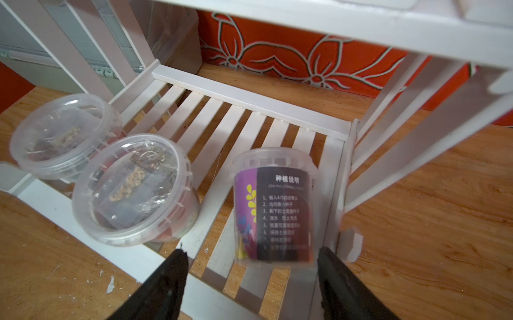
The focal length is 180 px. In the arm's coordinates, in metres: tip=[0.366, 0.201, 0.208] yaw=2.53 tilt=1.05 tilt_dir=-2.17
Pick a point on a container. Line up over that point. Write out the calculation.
Container: pixel (136, 202)
Where the gripper would land: (252, 260)
Offset right in the image ~ -0.072 m
Offset up in the image ~ 0.028 m
Image right, in the arm's axes = (cos(yaw), sin(yaw)) = (cos(2.53), sin(2.53)) = (-0.819, 0.574)
Image up, in the arm's axes = (-sin(yaw), cos(yaw)) = (-0.574, -0.819)
Move = offset right * image right + offset up * image up = -0.072 * (-0.819, 0.574) + 0.028 * (-0.574, -0.819) = (0.043, -0.064) m
Goal = tip + move = (0.366, 0.201) + (0.043, -0.064) = (0.409, 0.137) m
Length of the move = sqrt(0.043**2 + (-0.064)**2) = 0.077 m
Already lined up (within 0.02 m)? 0.077 >= 0.02, so no
